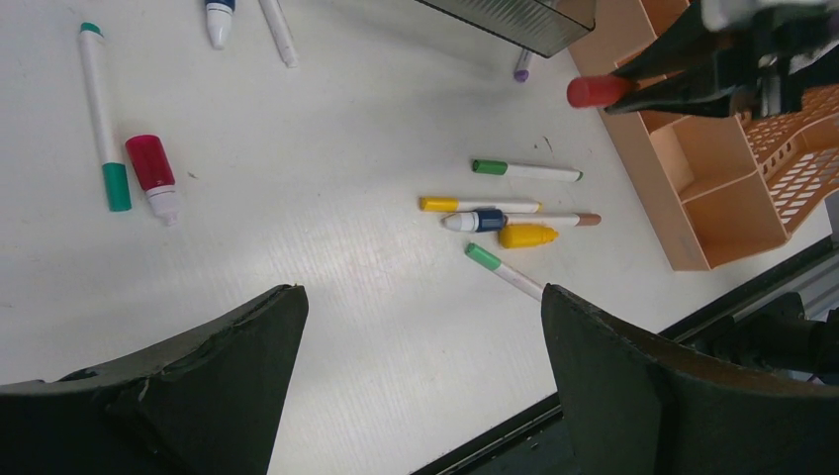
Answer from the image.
**Question:** A list of the two items meant to run from left to right was accidentally written right to left. Which item heads that mistaken list, the short red-capped marker seen at (143, 145) or the yellow marker seen at (519, 235)?
**Answer:** The yellow marker

**Question:** Would the claim 'the yellow marker seen at (519, 235) sits to the left of the short red-capped marker seen at (143, 145) from the camera's view' be a mistake?
**Answer:** Yes

